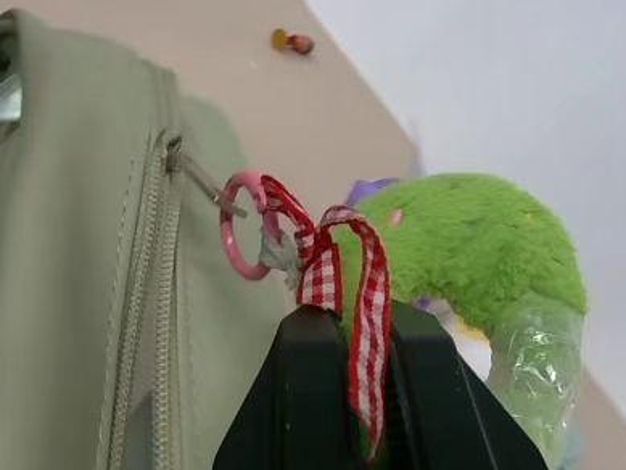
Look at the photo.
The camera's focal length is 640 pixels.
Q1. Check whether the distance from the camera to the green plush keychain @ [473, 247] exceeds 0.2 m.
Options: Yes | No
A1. No

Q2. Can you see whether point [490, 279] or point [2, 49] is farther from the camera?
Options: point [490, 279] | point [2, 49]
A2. point [2, 49]

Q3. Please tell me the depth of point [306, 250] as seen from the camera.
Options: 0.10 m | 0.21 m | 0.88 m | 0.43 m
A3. 0.10 m

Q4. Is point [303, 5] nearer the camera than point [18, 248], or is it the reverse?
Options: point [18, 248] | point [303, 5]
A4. point [18, 248]

